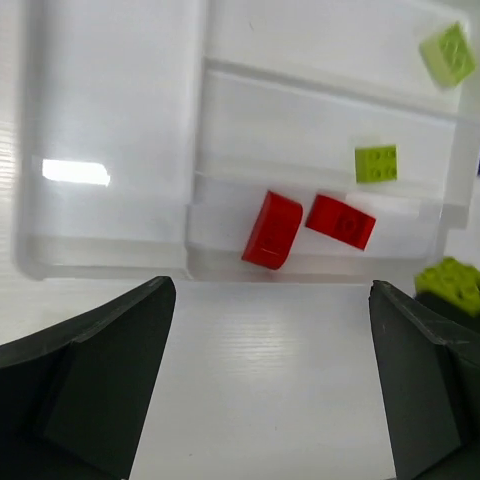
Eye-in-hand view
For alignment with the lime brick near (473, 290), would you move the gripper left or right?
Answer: Right.
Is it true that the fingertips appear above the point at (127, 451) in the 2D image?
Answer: Yes.
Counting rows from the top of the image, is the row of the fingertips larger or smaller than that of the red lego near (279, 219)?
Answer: Larger.
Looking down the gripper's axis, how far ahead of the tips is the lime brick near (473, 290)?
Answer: About 4.9 cm.
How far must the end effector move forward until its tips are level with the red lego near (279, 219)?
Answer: About 13.7 cm.
